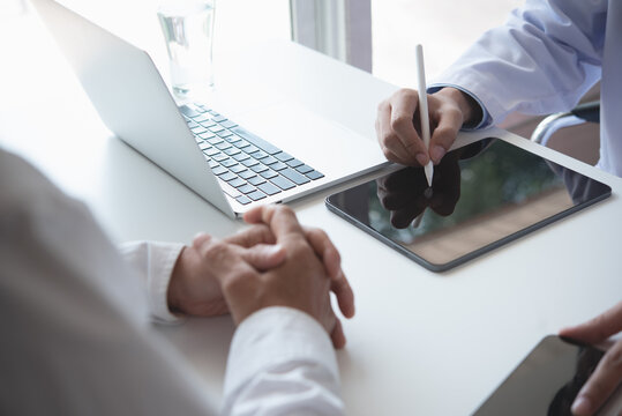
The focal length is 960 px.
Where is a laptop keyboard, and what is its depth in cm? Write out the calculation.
Position in the image: (244, 157)
Opposite edges: (179, 109), (292, 187)
Size in the image = √((292 - 179)² + (187 - 109)²) = 137 px
Physical size ≈ 16.6 cm
Distance = focal length × physical size / size in the image = 960 × 16.6 / 137 = 116.3 cm
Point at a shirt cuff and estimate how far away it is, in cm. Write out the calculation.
Position in the image: (155, 273)
Opposite edges: (147, 242), (167, 321)
Size in the image = √((167 - 147)² + (321 - 242)²) = 81 px
Physical size ≈ 8.0 cm
Distance = focal length × physical size / size in the image = 960 × 8.0 / 81 = 94.8 cm
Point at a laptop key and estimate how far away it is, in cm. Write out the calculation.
Position in the image: (256, 140)
Opposite edges: (233, 127), (278, 151)
Size in the image = √((278 - 233)² + (151 - 127)²) = 51 px
Physical size ≈ 6.3 cm
Distance = focal length × physical size / size in the image = 960 × 6.3 / 51 = 118.6 cm
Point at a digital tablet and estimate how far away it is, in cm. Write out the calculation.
Position in the image: (466, 203)
Opposite edges: (332, 210), (609, 187)
Size in the image = √((609 - 332)² + (210 - 187)²) = 278 px
Physical size ≈ 31.0 cm
Distance = focal length × physical size / size in the image = 960 × 31.0 / 278 = 107.1 cm
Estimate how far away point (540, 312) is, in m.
0.92
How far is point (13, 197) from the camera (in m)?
0.66
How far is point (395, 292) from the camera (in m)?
0.96
